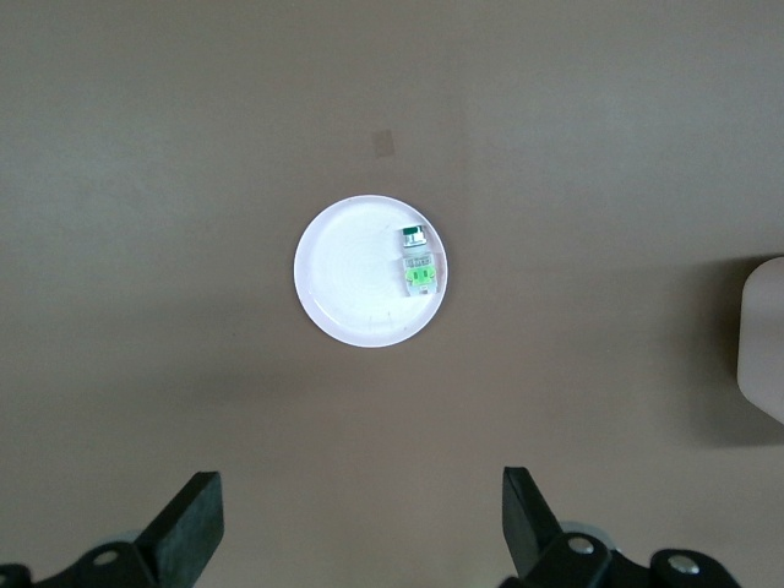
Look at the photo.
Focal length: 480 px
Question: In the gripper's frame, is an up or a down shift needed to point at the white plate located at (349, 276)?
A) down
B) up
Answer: B

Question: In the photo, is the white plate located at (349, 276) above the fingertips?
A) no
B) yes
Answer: B

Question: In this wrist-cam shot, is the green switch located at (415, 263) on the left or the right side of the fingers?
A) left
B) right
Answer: B

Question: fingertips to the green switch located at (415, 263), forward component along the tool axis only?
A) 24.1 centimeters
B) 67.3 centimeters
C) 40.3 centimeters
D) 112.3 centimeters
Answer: C

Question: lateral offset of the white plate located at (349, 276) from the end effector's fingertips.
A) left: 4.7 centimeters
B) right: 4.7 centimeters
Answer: A

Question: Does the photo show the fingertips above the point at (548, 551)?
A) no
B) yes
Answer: B

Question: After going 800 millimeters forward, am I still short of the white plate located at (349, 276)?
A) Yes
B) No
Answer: B

